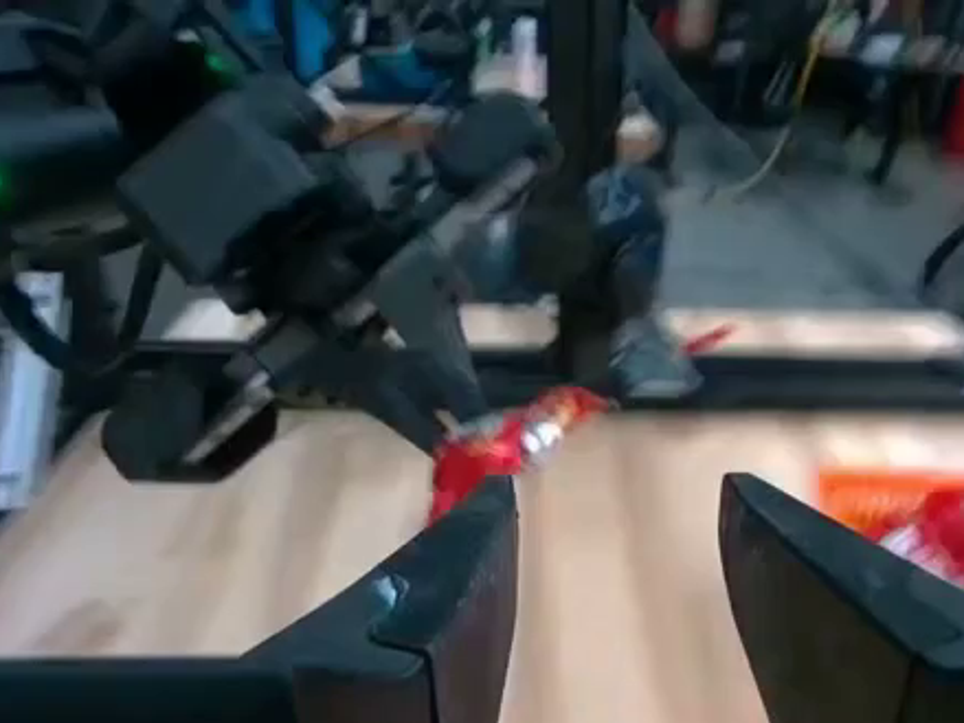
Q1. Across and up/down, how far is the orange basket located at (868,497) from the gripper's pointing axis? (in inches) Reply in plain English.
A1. Move 6.5 inches right and 6.0 inches down.

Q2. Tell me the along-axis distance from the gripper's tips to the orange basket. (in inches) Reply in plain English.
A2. About 10.8 inches.

